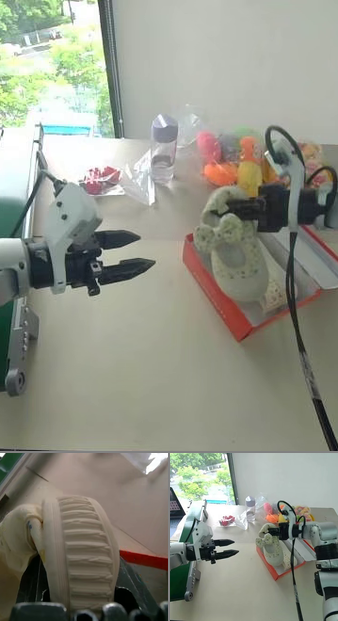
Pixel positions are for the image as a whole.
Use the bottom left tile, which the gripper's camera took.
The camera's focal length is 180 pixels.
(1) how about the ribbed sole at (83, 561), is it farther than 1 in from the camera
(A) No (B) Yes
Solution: (B) Yes
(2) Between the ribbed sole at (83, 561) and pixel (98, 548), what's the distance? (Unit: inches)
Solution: 0.3 in
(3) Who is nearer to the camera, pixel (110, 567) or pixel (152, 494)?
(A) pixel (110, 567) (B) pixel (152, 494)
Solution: (A) pixel (110, 567)
